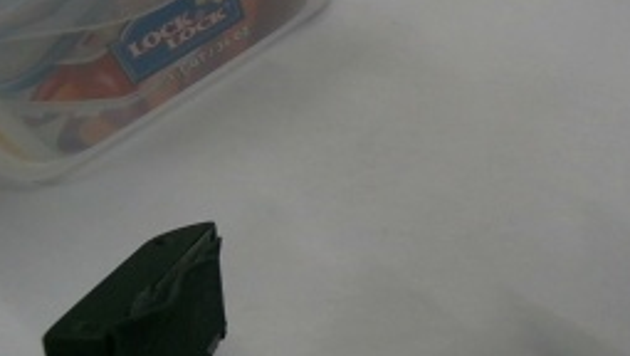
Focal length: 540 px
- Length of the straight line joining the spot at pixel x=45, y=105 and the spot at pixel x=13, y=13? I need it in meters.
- 0.029 meters.
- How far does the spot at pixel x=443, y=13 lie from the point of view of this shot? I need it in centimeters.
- 16.9 centimeters.
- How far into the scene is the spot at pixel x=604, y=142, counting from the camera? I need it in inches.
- 5.5 inches.
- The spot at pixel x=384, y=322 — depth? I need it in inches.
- 4.9 inches.
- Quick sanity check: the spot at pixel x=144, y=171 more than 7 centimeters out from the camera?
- Yes.
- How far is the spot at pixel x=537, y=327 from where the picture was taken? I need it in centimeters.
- 11.8 centimeters.
